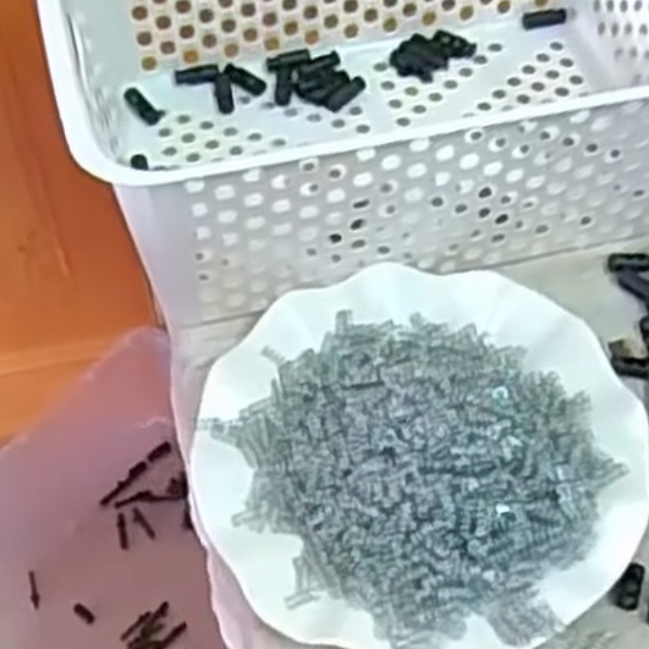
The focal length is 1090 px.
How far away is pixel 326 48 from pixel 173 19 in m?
0.084

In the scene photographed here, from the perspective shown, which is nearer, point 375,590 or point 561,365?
point 375,590

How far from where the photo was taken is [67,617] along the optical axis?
0.939 metres

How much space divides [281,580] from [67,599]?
0.588m

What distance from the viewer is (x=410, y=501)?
1.355ft

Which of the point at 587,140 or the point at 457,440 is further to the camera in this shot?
the point at 587,140

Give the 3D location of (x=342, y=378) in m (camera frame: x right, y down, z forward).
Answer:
(0.008, 0.023, 0.456)

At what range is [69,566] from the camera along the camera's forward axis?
958 mm

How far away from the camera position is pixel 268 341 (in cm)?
48.5

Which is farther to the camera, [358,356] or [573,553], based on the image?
[358,356]

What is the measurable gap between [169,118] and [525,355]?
9.27 inches

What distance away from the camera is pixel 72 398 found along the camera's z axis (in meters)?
0.941

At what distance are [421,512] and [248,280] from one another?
13.7cm

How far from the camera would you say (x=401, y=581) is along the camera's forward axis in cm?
40.7

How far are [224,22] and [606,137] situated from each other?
0.761 ft

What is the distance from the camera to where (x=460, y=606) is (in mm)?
404

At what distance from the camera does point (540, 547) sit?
41.7cm

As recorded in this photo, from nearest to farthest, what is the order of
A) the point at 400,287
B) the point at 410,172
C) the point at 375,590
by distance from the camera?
1. the point at 375,590
2. the point at 410,172
3. the point at 400,287

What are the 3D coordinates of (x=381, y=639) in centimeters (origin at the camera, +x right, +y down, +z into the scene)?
(2.1, 11.8, 39.8)

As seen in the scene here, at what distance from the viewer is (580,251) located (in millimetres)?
530

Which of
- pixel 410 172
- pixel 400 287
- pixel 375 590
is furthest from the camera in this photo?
pixel 400 287

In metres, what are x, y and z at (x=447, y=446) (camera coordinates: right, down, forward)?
(0.048, 0.047, 0.416)

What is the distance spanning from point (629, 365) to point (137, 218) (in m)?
0.227
